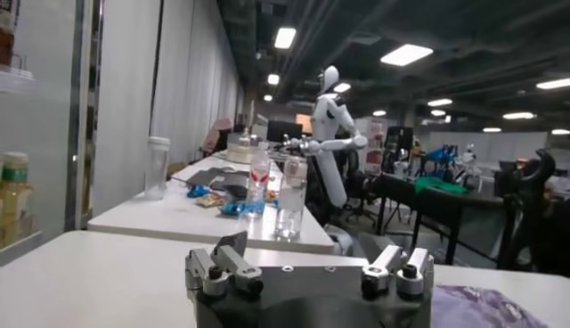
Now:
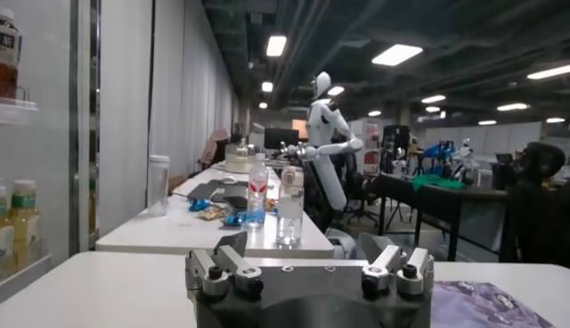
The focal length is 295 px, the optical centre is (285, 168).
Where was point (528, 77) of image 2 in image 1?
[537, 86]
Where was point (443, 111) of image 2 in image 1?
[448, 116]
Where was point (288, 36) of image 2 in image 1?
[297, 29]
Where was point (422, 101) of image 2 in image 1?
[428, 103]
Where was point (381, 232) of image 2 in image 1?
[379, 232]
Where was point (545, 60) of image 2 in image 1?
[556, 70]
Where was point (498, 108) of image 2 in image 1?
[504, 116]
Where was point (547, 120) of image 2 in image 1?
[552, 131]
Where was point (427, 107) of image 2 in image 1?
[432, 110]
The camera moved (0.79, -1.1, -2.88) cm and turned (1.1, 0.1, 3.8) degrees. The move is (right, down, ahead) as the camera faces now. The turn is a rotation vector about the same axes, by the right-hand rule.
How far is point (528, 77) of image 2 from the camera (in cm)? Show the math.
In image 1: (537, 86)
Lens distortion: small
With the camera's turn undone = (537, 86) rotated by (-1.1, -0.1, -3.8) degrees = (529, 76)
Parallax in x = 529 - 528 = 1 px, too small to triangulate
Depth by eye ≈ 702.0 cm
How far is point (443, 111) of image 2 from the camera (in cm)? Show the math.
In image 1: (448, 116)
Lens distortion: small
With the camera's turn undone = (448, 116) rotated by (-1.1, -0.1, -3.8) degrees = (443, 111)
Parallax in x = 443 - 443 = 0 px, too small to triangulate
Depth by eye ≈ 764.1 cm
